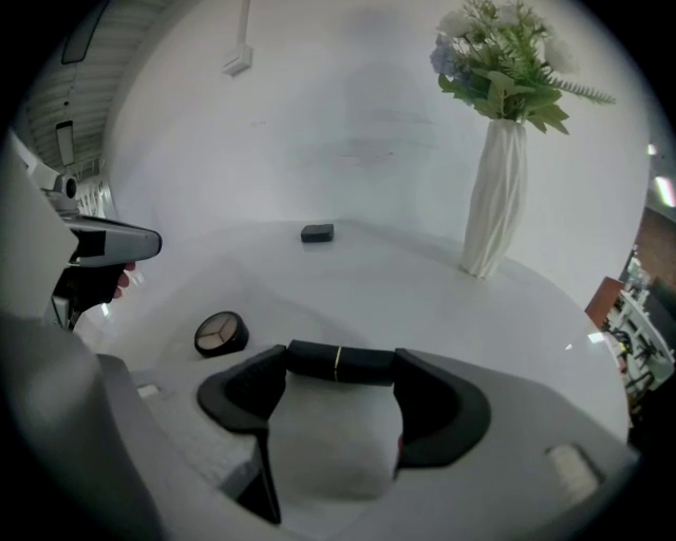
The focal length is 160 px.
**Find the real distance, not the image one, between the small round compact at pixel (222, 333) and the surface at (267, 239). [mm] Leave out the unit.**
284

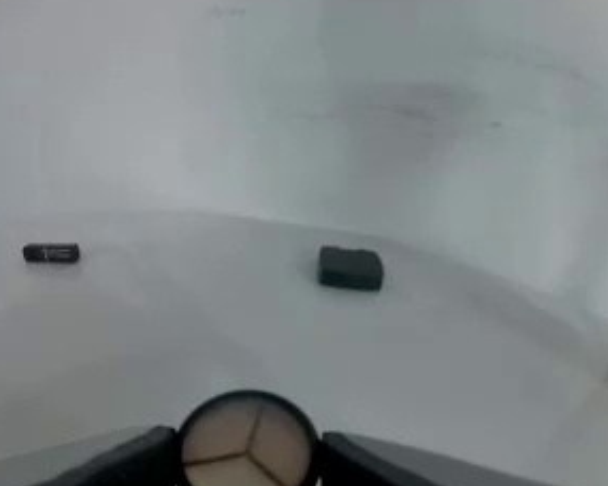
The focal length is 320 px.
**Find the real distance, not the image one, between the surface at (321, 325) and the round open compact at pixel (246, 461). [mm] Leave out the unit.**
183

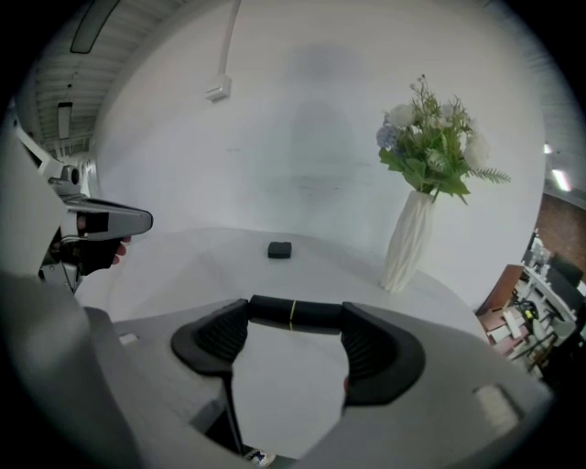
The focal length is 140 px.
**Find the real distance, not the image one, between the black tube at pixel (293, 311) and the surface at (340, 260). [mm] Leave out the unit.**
313

